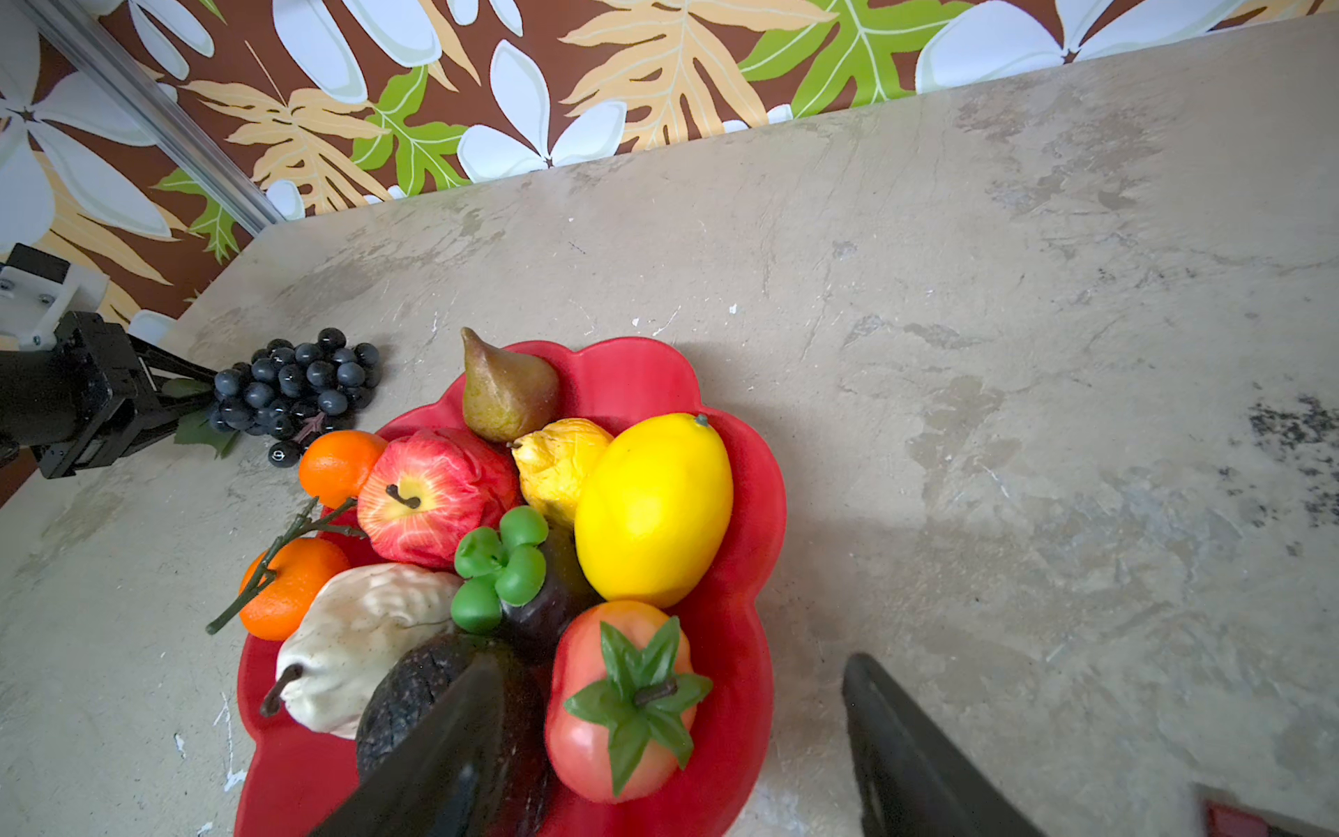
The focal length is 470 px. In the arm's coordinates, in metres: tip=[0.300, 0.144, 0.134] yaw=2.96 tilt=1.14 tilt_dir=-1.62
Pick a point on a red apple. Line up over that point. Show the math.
Red apple: pixel (428, 497)
Where the gripper would land: (730, 730)
Offset right in the picture ~ -0.128 m
Offset up in the picture ~ 0.088 m
Picture right, in the arm's axes = (cos(yaw), sin(yaw)) = (cos(2.96), sin(2.96)) = (-0.984, 0.181)
Picture up, in the arm's axes = (-sin(yaw), cos(yaw)) = (-0.181, -0.984)
Move = offset right * picture right + offset up * picture up = -0.128 * (-0.984, 0.181) + 0.088 * (-0.181, -0.984) = (0.110, -0.110) m
New position = tip + move = (0.300, 0.144) + (0.110, -0.110) = (0.410, 0.034) m
Length of the move = sqrt(0.110**2 + (-0.110)**2) = 0.156 m
Lined up before moving (within 0.02 m)? 0.156 >= 0.02, so no
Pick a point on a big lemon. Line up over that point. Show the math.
Big lemon: pixel (656, 508)
Where the gripper would land: (730, 730)
Offset right in the picture ~ -0.018 m
Offset up in the picture ~ 0.067 m
Picture right, in the arm's axes = (cos(yaw), sin(yaw)) = (cos(2.96), sin(2.96)) = (-0.984, 0.181)
Picture up, in the arm's axes = (-sin(yaw), cos(yaw)) = (-0.181, -0.984)
Move = offset right * picture right + offset up * picture up = -0.018 * (-0.984, 0.181) + 0.067 * (-0.181, -0.984) = (0.006, -0.069) m
New position = tip + move = (0.300, 0.144) + (0.006, -0.069) = (0.306, 0.075) m
Length of the move = sqrt(0.006**2 + (-0.069)**2) = 0.069 m
Lined up before moving (within 0.02 m)? 0.069 >= 0.02, so no
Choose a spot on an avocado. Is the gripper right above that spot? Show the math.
Avocado: pixel (413, 695)
Where the gripper would land: (730, 730)
Offset right in the picture ~ -0.097 m
Offset up in the picture ~ 0.010 m
Picture right, in the arm's axes = (cos(yaw), sin(yaw)) = (cos(2.96), sin(2.96)) = (-0.984, 0.181)
Picture up, in the arm's axes = (-sin(yaw), cos(yaw)) = (-0.181, -0.984)
Move = offset right * picture right + offset up * picture up = -0.097 * (-0.984, 0.181) + 0.010 * (-0.181, -0.984) = (0.094, -0.027) m
New position = tip + move = (0.300, 0.144) + (0.094, -0.027) = (0.394, 0.117) m
Length of the move = sqrt(0.094**2 + (-0.027)**2) = 0.098 m
Lined up (within 0.02 m)? 0.098 >= 0.02, so no
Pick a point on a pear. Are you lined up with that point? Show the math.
Pear: pixel (503, 393)
Where the gripper would land: (730, 730)
Offset right in the picture ~ -0.099 m
Offset up in the picture ~ 0.138 m
Picture right, in the arm's axes = (cos(yaw), sin(yaw)) = (cos(2.96), sin(2.96)) = (-0.984, 0.181)
Picture up, in the arm's axes = (-sin(yaw), cos(yaw)) = (-0.181, -0.984)
Move = offset right * picture right + offset up * picture up = -0.099 * (-0.984, 0.181) + 0.138 * (-0.181, -0.984) = (0.072, -0.154) m
New position = tip + move = (0.300, 0.144) + (0.072, -0.154) = (0.372, -0.010) m
Length of the move = sqrt(0.072**2 + (-0.154)**2) = 0.170 m
Lined up (within 0.02 m)? 0.170 >= 0.02, so no
